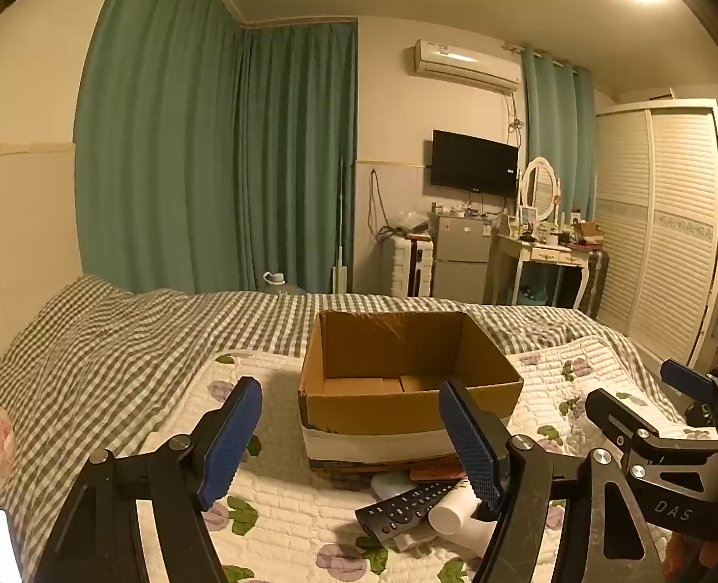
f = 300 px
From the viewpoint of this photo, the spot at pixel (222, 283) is 1.97 metres away.
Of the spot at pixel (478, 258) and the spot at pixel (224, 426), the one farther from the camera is the spot at pixel (478, 258).
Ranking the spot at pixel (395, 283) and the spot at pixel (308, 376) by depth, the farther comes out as the spot at pixel (395, 283).
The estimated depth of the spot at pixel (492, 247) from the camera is 2.22 metres.
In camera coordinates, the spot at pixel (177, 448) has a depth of 0.07 metres.
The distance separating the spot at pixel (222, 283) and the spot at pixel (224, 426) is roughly 2.10 metres.
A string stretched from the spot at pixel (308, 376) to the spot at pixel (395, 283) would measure 1.71 metres.
